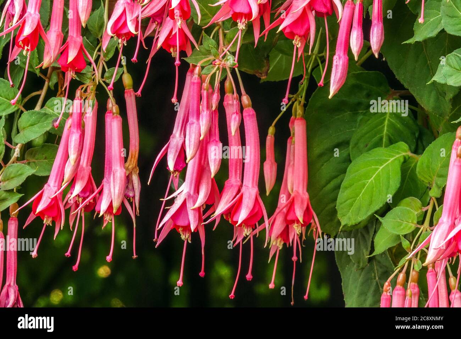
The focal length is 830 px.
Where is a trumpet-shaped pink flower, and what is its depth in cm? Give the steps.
Location: (270, 161)
Edges: (267, 195), (271, 126)
Size in the image = √((271 - 267)² + (195 - 126)²) = 69 px
Physical size ≈ 3.2 cm
Distance from the camera = focal length · physical size / size in the image = 830 · 3.2 / 69 = 38.5 cm
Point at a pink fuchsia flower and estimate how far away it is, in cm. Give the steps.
Location: (133, 144)
Edges: (127, 73), (137, 213)
Size in the image = √((137 - 127)² + (213 - 73)²) = 140 px
Physical size ≈ 6.1 cm
Distance from the camera = focal length · physical size / size in the image = 830 · 6.1 / 140 = 36.2 cm
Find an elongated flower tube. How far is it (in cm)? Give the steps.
Location: (233, 158)
Edges: (227, 217), (229, 79)
Size in the image = √((229 - 227)² + (217 - 79)²) = 138 px
Physical size ≈ 5.9 cm
Distance from the camera = focal length · physical size / size in the image = 830 · 5.9 / 138 = 35.5 cm
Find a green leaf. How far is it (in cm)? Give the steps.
Location: (336, 139)
Edges: (322, 229), (353, 73)
Size in the image = √((353 - 322)² + (229 - 73)²) = 159 px
Physical size ≈ 7.8 cm
Distance from the camera = focal length · physical size / size in the image = 830 · 7.8 / 159 = 40.7 cm
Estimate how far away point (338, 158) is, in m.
0.401
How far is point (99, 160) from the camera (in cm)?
45.8
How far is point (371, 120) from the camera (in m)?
0.398
